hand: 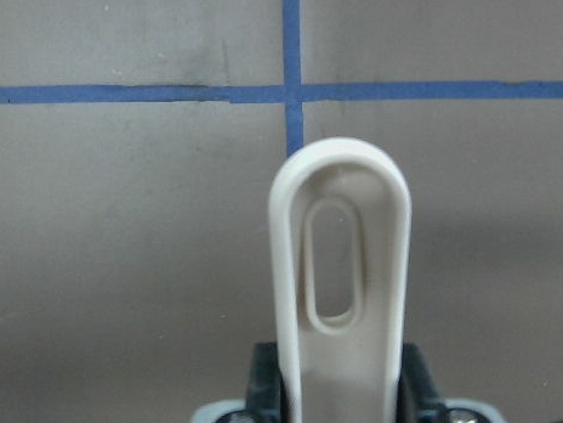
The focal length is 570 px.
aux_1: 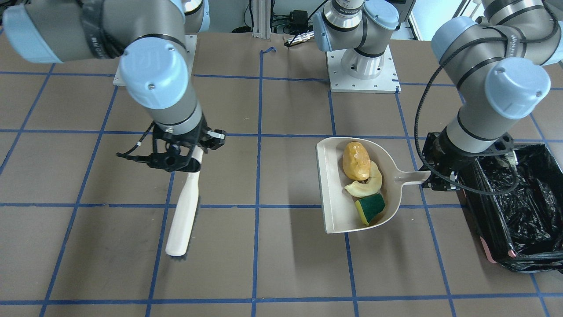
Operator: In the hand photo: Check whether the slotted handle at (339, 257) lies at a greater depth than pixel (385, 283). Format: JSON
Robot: {"estimate": true}
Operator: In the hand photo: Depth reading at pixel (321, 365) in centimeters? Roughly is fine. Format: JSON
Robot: {"estimate_cm": 15}
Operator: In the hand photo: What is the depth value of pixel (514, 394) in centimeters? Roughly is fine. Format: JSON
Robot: {"estimate_cm": 36}
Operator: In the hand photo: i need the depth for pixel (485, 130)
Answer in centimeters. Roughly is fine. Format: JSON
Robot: {"estimate_cm": 33}
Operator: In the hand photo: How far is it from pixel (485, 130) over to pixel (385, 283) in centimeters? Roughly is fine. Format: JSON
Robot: {"estimate_cm": 23}
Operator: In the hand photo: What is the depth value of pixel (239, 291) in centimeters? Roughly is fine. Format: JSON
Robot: {"estimate_cm": 36}
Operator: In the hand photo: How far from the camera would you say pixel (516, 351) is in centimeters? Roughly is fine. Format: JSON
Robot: {"estimate_cm": 35}
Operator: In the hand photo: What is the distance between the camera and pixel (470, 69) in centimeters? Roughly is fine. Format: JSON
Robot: {"estimate_cm": 33}
